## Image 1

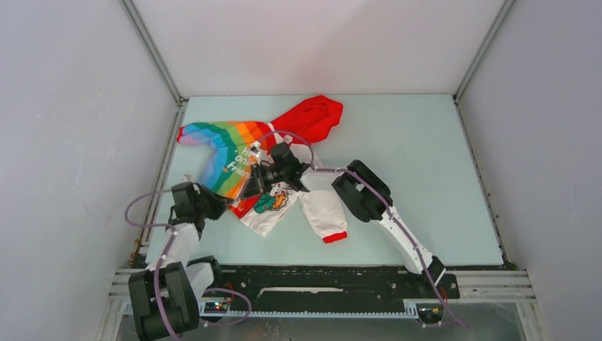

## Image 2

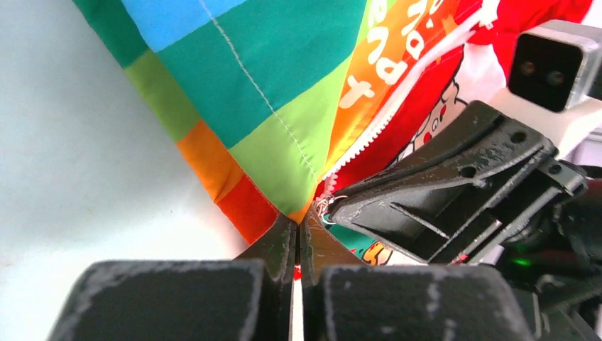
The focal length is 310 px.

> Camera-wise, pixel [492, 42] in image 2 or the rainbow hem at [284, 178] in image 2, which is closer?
The rainbow hem at [284, 178] in image 2.
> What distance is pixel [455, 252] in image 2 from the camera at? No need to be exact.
189 mm.
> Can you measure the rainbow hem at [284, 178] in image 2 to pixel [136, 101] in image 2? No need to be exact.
62 mm.
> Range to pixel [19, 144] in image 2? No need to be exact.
91 mm.
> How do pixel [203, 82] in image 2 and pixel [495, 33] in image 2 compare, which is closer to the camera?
Pixel [203, 82] in image 2.
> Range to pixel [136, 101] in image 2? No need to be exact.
110 mm.
